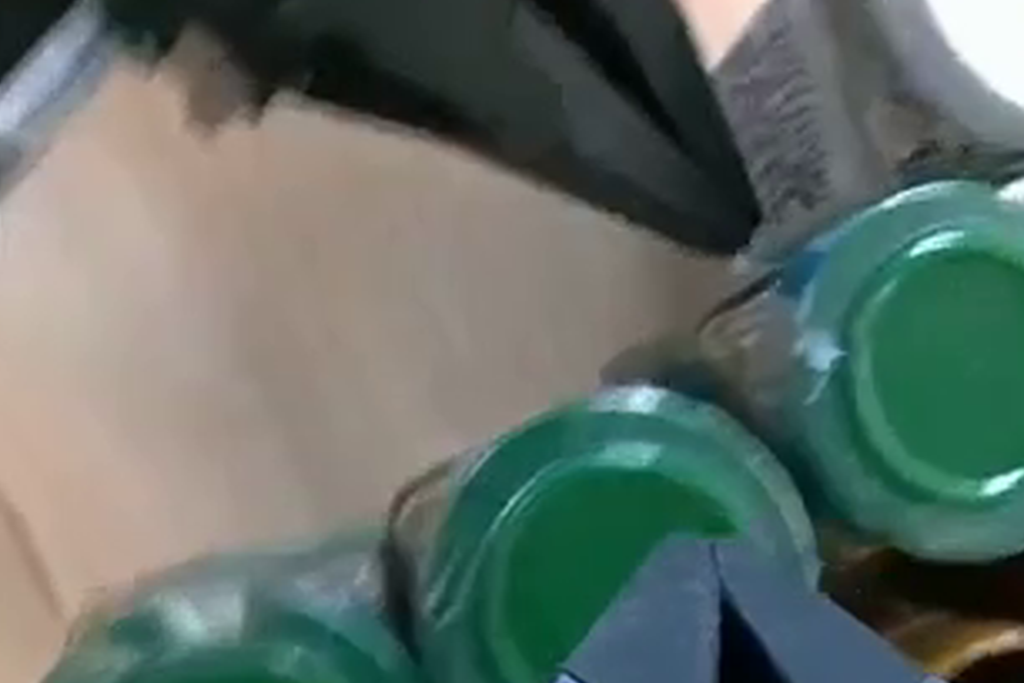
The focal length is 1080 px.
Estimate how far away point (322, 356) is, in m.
0.22
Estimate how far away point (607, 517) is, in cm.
11.9
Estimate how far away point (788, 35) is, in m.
0.17
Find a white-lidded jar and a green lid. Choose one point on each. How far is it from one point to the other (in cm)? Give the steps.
White-lidded jar: pixel (995, 18), depth ≈ 13.2 cm
Green lid: pixel (965, 406), depth ≈ 12.7 cm
Difference in the image plane ≈ 4.8 cm
Depth difference = 13.2 - 12.7 = 0.5 cm
Distance = √(difference in the image plane² + depth difference²) = √(4.8² + 0.5²) = 4.8 cm
